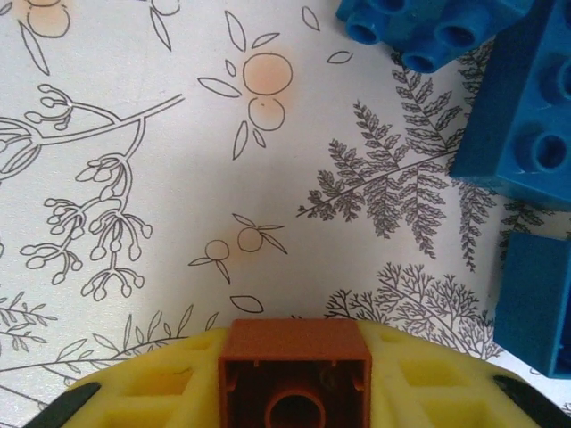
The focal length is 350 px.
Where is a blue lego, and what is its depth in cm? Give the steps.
Position in the image: (532, 330)
Edges: (532, 235), (532, 366)
Size in the image = 366 - 235 = 131 px
True size ~ 3.2 cm
Distance = focal length * true size / size in the image = 350 * 3.2 / 131 = 8.5 cm
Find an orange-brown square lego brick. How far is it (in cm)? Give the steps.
Position in the image: (292, 372)
Edges: (219, 373), (369, 373)
Size in the image = 369 - 219 = 150 px
True size ~ 3.1 cm
Distance = focal length * true size / size in the image = 350 * 3.1 / 150 = 7.2 cm
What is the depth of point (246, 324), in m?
0.091
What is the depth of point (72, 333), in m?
0.091
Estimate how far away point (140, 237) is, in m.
0.090
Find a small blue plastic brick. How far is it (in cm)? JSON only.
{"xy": [433, 31], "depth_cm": 7.6}
